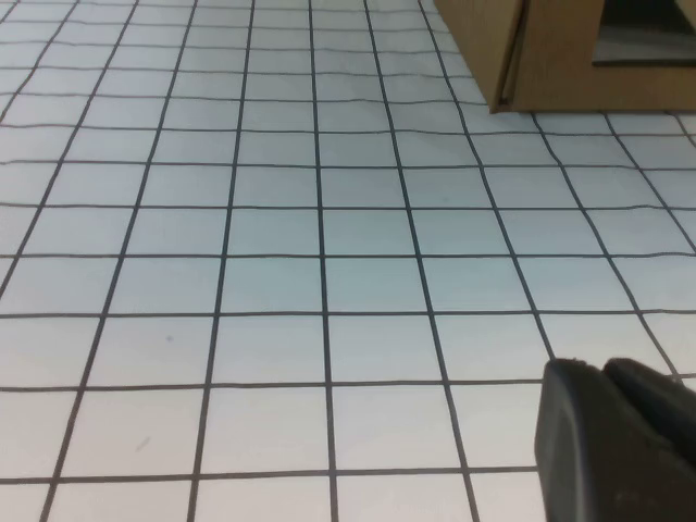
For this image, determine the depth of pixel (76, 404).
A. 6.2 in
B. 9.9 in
B. 9.9 in
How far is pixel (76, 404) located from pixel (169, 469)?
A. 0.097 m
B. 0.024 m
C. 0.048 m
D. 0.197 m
C. 0.048 m
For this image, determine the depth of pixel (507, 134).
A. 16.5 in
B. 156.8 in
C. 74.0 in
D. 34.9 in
A. 16.5 in
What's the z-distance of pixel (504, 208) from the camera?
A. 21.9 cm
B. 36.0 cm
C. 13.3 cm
B. 36.0 cm
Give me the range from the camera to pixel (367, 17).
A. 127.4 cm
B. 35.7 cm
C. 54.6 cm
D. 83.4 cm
C. 54.6 cm
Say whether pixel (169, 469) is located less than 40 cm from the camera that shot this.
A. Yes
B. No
A. Yes
